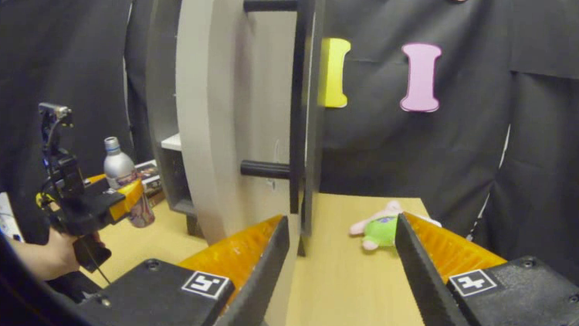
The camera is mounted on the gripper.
Point 126,96 is how far from the camera (centimeters)? No need to be exact. Leave out the unit.
88

Is the separation between point 443,137 and the camera under 190 cm?
yes

quick q: point 490,277 under 4 cm from the cam?
no

Give me the range from the camera to point 491,233. I need it in centimeters. No need to be exact. Leave out the unit.
79

Could you tell me how far apart point 469,163 and point 443,137 really are (centimeters)? No need to be exact. Leave out the unit.
18

nearer the camera? point 469,163 or point 158,151
point 158,151

